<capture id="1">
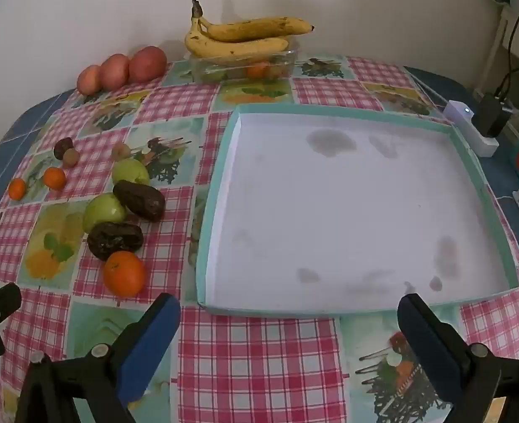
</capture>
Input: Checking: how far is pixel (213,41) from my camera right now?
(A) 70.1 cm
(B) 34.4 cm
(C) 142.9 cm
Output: (B)
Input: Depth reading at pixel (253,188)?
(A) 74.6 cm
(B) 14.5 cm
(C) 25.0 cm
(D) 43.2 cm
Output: (C)
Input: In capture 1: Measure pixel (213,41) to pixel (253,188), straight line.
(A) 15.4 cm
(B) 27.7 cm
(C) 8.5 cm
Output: (B)
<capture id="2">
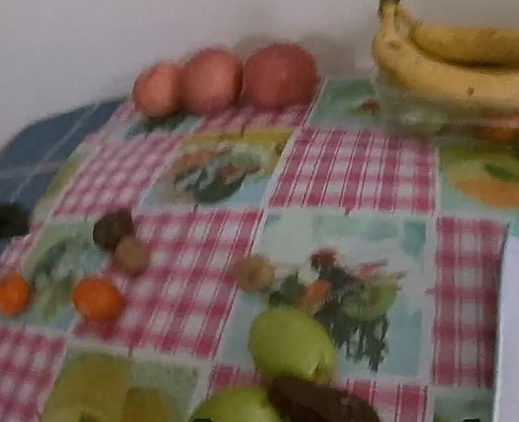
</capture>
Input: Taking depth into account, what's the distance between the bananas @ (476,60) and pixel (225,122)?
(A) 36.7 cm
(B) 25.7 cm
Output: (B)
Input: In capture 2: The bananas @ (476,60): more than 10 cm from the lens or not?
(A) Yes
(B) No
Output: (A)
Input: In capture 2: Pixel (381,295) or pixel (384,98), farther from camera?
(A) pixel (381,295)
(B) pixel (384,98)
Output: (B)
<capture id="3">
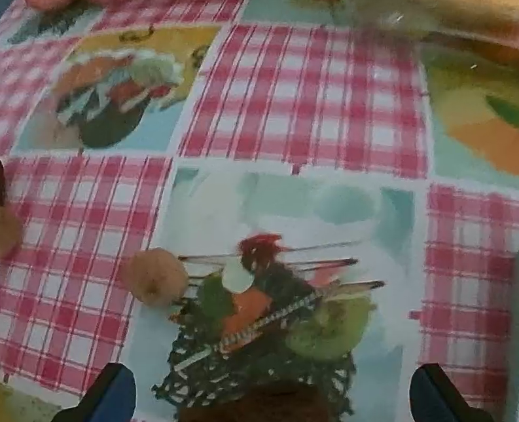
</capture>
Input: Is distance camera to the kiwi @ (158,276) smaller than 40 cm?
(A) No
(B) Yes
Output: (B)
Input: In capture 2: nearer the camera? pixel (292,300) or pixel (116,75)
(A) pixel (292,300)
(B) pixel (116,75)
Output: (A)
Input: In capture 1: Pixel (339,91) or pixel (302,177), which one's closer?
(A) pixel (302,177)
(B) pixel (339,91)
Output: (A)
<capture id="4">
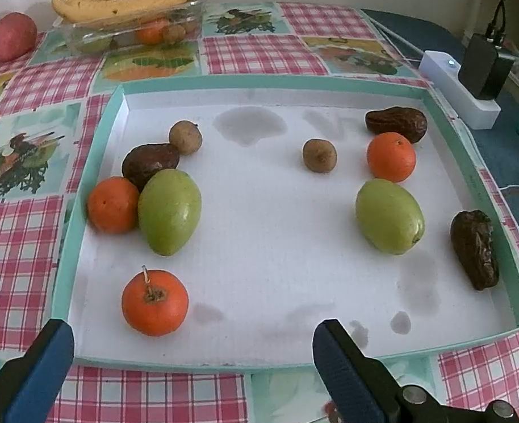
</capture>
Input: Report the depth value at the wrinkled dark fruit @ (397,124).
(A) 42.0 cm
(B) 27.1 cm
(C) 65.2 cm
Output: (B)
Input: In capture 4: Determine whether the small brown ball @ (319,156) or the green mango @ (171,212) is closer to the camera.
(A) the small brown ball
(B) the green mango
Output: (B)
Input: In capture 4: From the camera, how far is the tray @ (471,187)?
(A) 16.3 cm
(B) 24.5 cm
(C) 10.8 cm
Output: (B)
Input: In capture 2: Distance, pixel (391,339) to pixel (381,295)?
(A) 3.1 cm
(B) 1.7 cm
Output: (A)
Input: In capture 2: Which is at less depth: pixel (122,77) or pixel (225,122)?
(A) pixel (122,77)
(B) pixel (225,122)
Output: (B)
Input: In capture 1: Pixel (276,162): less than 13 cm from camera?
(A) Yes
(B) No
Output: (B)
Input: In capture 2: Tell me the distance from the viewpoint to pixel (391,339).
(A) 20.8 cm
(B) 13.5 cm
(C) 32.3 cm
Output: (A)
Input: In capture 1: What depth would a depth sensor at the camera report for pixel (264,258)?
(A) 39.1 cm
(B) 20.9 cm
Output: (B)
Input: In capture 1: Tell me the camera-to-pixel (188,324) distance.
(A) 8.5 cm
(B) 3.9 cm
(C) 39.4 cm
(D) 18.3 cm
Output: (D)
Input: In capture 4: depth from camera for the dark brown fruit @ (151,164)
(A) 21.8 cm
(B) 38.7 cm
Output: (A)
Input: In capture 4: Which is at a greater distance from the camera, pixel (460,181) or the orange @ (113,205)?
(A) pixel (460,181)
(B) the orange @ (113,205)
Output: (A)
